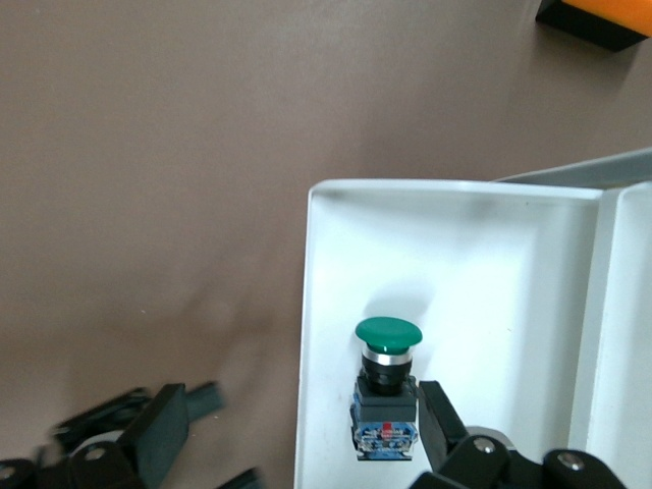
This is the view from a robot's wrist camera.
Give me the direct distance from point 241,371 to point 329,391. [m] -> 0.114 m
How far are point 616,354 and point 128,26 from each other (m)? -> 0.380 m
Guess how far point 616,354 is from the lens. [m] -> 0.180 m
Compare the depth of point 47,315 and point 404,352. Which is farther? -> point 47,315
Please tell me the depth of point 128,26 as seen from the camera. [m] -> 0.301 m
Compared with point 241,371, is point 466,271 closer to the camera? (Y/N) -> Y
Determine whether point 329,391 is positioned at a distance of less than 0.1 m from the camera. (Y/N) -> N
